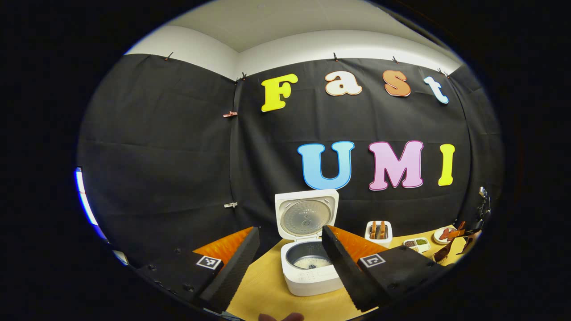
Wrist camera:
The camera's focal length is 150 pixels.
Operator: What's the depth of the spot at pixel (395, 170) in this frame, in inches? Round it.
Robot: Roughly 25 in.
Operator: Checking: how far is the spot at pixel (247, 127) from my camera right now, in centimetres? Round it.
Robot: Roughly 97 cm.
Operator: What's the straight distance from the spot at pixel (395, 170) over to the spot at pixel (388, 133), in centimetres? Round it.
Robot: Roughly 24 cm.
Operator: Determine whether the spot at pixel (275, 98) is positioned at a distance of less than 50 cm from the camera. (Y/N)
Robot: N.
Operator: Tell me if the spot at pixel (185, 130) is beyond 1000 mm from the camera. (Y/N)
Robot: N.
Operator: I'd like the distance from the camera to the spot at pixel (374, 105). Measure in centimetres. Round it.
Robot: Roughly 67 cm.
